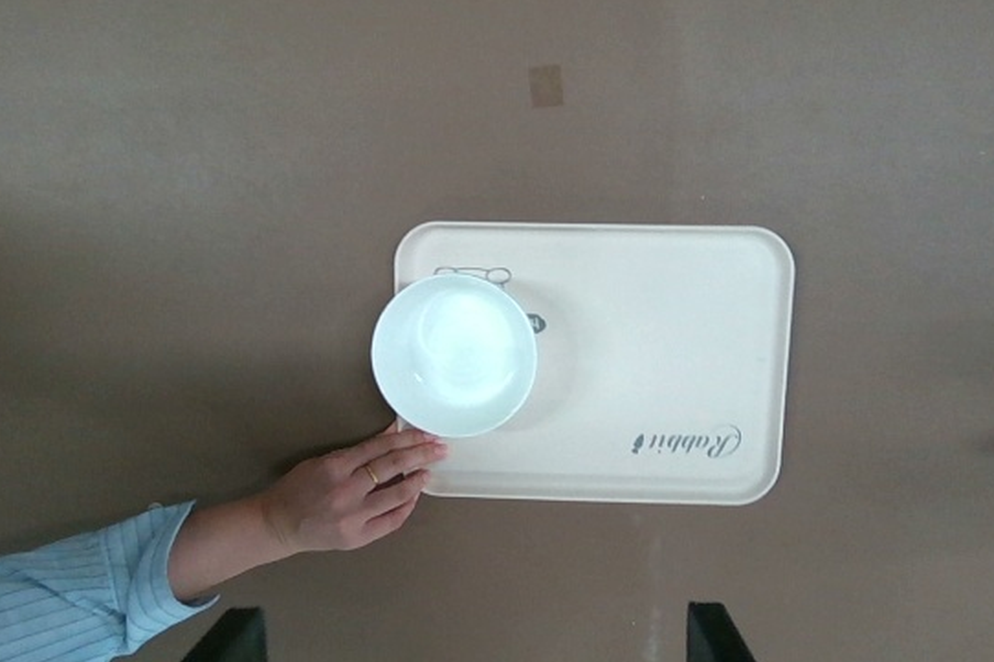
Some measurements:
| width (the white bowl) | 12.5 cm |
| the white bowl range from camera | 54.7 cm |
